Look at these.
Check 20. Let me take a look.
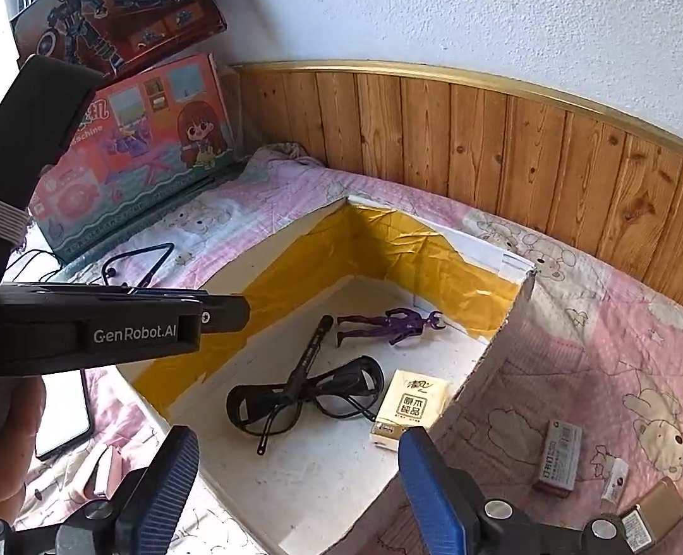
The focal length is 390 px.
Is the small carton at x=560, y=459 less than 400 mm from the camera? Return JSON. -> {"value": true}
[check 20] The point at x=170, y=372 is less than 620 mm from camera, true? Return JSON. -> {"value": true}
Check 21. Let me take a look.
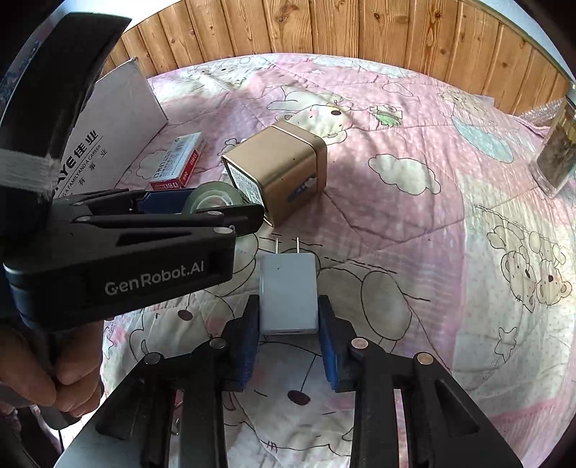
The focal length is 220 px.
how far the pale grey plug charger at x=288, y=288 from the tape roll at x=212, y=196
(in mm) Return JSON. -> {"value_mm": 88}
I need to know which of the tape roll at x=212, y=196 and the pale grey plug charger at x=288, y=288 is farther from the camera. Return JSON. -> {"value": "tape roll"}
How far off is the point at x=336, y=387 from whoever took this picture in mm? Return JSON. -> {"value_mm": 66}
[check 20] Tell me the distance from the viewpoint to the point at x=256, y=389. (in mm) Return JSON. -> {"value_mm": 345}
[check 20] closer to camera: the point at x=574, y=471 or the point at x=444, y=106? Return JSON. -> {"value": "point at x=574, y=471"}
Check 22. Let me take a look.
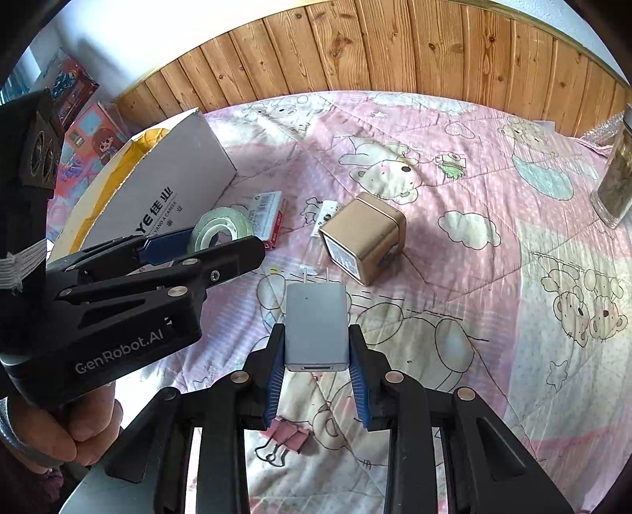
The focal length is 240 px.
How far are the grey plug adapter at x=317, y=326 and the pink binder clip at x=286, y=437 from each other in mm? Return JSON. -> {"value_mm": 107}
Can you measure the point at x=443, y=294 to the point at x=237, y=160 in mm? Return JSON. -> {"value_mm": 341}
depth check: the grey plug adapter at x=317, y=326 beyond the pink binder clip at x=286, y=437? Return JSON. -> {"value": false}
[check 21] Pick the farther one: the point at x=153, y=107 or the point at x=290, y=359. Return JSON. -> {"value": "point at x=153, y=107"}
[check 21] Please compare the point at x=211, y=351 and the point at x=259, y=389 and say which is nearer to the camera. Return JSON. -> {"value": "point at x=211, y=351"}
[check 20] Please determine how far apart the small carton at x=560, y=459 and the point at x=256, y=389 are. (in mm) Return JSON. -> {"value_mm": 289}
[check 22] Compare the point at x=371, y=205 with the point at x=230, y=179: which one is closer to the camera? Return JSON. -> {"value": "point at x=371, y=205"}
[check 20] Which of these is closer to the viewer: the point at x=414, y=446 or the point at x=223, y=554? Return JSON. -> {"value": "point at x=414, y=446"}
